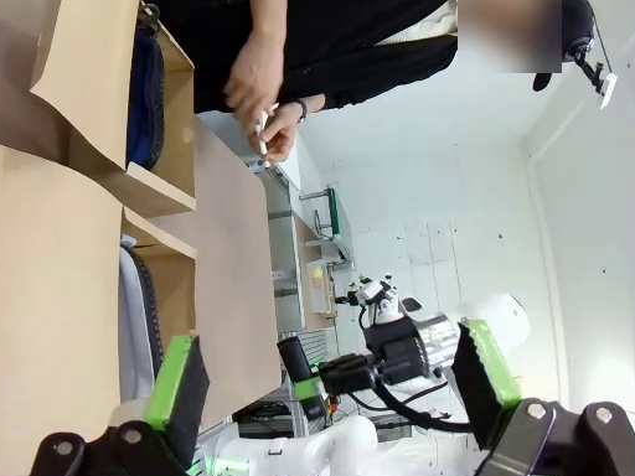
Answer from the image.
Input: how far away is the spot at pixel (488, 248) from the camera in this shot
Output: 3240 millimetres, roughly.
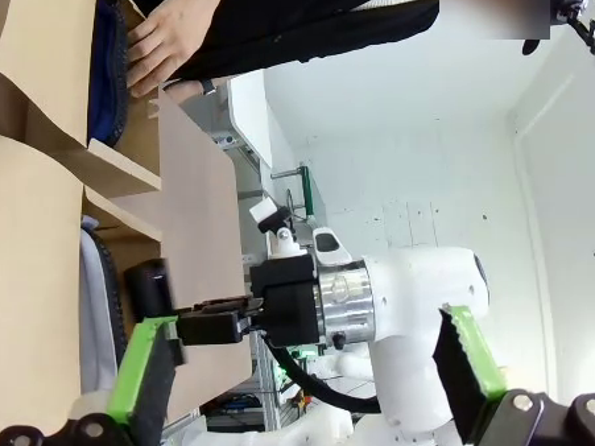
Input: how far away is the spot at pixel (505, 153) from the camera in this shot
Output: 3388 millimetres, roughly.
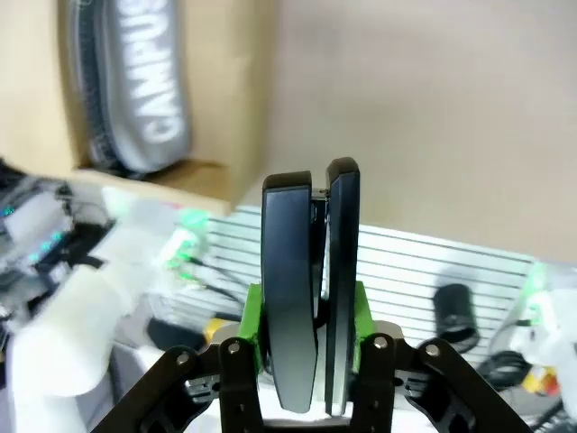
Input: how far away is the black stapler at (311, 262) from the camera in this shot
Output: 112 millimetres, roughly.
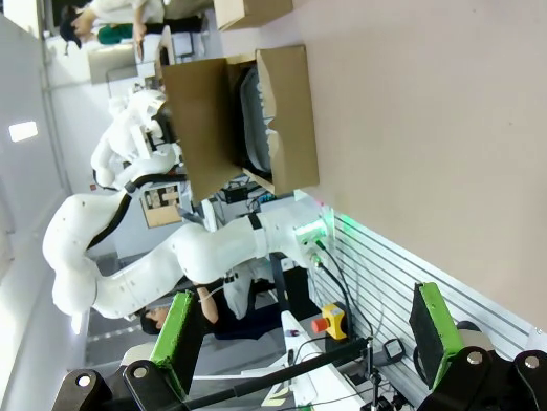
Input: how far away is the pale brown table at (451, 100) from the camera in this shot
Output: 334 millimetres, roughly.
